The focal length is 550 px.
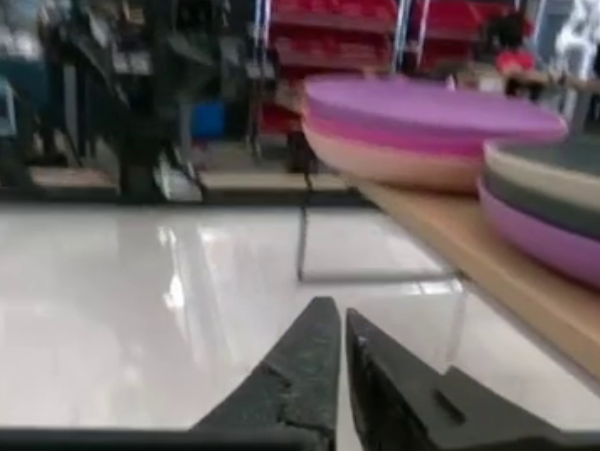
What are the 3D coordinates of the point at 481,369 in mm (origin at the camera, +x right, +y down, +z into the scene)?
(143, 113, 434)

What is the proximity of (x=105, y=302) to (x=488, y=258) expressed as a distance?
34.2 centimetres

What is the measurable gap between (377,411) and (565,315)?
0.148 m

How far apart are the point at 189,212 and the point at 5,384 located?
1.198 feet

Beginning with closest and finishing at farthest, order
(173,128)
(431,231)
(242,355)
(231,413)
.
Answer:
1. (231,413)
2. (431,231)
3. (242,355)
4. (173,128)

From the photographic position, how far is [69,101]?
2.560 m

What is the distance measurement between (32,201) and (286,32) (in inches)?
134.36

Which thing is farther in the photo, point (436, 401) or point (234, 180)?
point (234, 180)

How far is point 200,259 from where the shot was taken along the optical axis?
569mm

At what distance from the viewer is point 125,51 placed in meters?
0.535

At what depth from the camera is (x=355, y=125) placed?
1.116 feet

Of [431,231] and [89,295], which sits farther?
[89,295]

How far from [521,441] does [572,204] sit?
18.3cm

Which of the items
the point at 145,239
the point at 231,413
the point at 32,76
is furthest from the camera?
the point at 32,76

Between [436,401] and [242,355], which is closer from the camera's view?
[436,401]

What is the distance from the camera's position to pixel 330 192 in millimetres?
798

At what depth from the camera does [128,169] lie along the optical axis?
2.275 ft

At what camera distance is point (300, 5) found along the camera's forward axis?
12.284ft

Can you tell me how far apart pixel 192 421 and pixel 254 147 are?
3642mm

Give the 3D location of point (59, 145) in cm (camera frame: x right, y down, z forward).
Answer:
(-122.8, -40.7, 271.5)

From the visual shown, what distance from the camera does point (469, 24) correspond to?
3934 mm

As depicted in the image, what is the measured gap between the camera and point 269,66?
59.8 centimetres

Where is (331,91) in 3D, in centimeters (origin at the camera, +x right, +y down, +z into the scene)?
(2.4, -10.2, 41.8)
